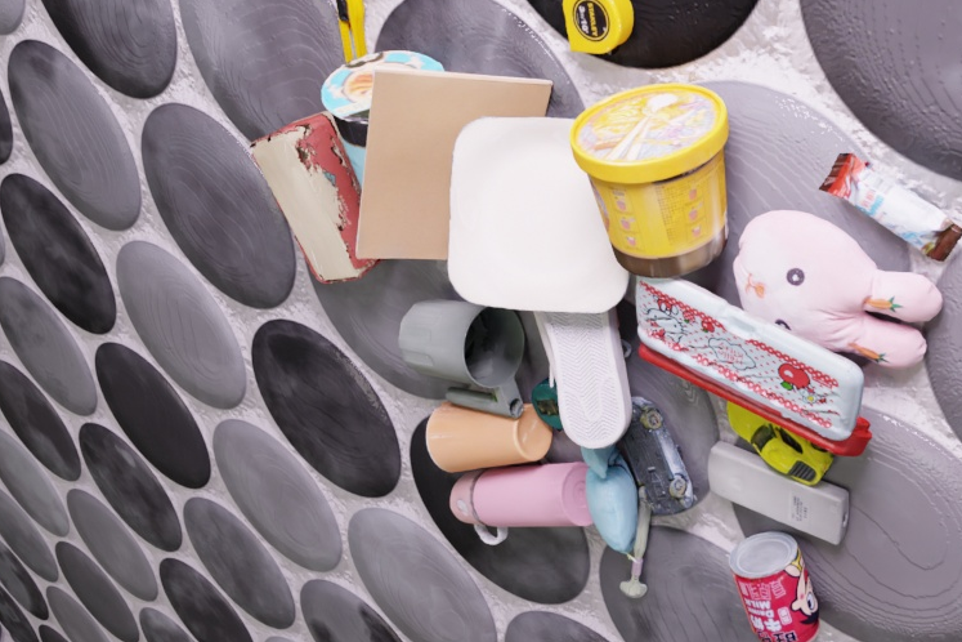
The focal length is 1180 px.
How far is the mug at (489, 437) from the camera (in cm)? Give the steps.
Edge pixels: (425, 435), (552, 440)
Physical span across the line of sight: about 13.4 cm
Apparent span = sqrt((552 - 425)^2 + (440 - 435)^2) = 127 px
Distance from the camera = focal length * physical span / apparent span = 1180 * 13.4 / 127 = 124.5 cm
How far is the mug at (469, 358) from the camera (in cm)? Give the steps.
Edge pixels: (398, 345), (525, 345)
Physical span across the line of sight: about 12.9 cm
Apparent span = 525 - 398 = 127 px
Distance from the camera = focal length * physical span / apparent span = 1180 * 12.9 / 127 = 119.9 cm
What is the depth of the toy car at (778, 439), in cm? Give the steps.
Edge pixels: (726, 412), (830, 466)
Physical span across the line of sight: about 10.2 cm
Apparent span = sqrt((830 - 726)^2 + (466 - 412)^2) = 117 px
Distance from the camera = focal length * physical span / apparent span = 1180 * 10.2 / 117 = 102.9 cm
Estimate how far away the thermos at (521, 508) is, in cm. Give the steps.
Edge pixels: (451, 511), (585, 492)
Physical span across the line of sight: about 14.6 cm
Apparent span = sqrt((585 - 451)^2 + (511 - 492)^2) = 135 px
Distance from the camera = focal length * physical span / apparent span = 1180 * 14.6 / 135 = 127.6 cm
